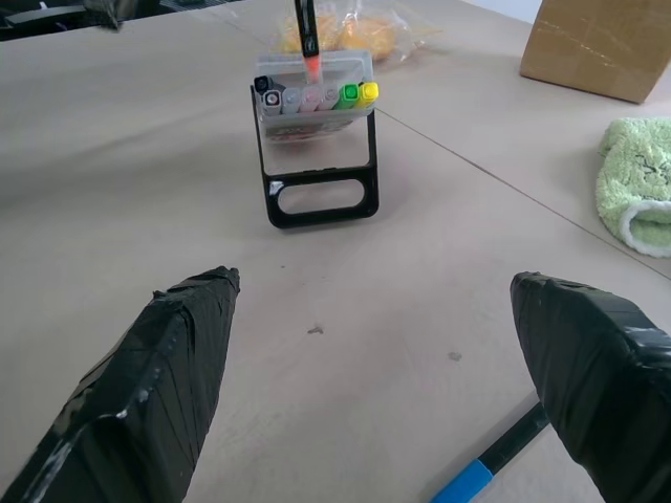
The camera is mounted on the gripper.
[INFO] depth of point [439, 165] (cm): 32.2
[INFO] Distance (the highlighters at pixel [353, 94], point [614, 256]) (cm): 19.0
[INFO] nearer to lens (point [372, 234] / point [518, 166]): point [372, 234]
